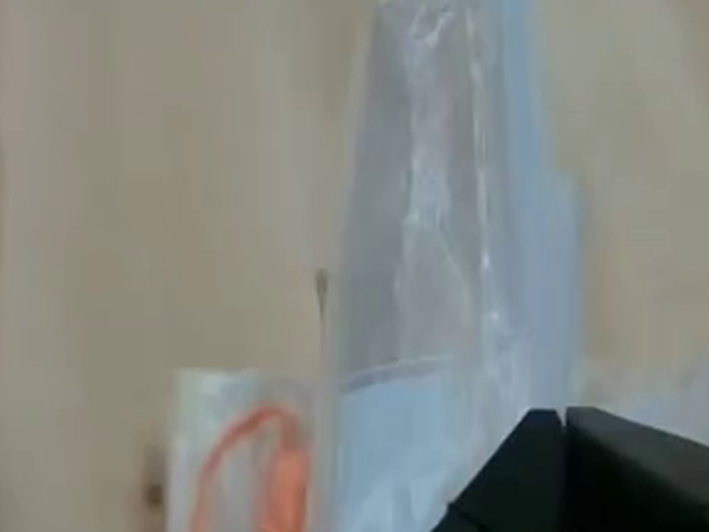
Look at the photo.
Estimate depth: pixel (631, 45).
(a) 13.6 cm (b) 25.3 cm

(b)

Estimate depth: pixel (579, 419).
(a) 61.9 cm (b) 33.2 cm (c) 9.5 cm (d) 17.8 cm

(c)

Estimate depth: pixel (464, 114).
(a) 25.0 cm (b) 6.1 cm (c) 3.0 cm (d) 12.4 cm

(a)

